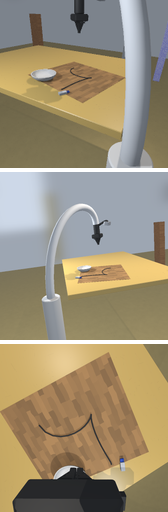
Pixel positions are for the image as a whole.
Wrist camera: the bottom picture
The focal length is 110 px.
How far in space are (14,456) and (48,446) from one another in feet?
0.412

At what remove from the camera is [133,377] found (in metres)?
0.309

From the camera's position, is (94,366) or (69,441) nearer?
(94,366)

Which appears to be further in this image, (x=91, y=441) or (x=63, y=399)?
(x=91, y=441)

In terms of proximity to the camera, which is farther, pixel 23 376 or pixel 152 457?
pixel 152 457

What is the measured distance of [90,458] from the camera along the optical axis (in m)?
0.361

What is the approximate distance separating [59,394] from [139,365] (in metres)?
0.245

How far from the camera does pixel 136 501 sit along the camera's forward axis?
54.63 inches

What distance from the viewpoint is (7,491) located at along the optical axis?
15.58 inches

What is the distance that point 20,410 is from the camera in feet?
1.099

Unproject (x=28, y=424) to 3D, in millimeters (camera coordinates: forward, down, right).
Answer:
(344, -10, -179)

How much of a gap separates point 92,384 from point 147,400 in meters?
0.171

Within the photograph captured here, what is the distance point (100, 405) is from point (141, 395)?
0.402 feet

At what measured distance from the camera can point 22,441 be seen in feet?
1.166

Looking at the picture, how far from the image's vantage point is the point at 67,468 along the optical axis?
0.365 metres

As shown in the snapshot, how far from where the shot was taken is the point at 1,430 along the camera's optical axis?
1.147 feet

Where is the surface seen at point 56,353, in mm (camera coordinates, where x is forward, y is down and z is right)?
(302, -212, -79)
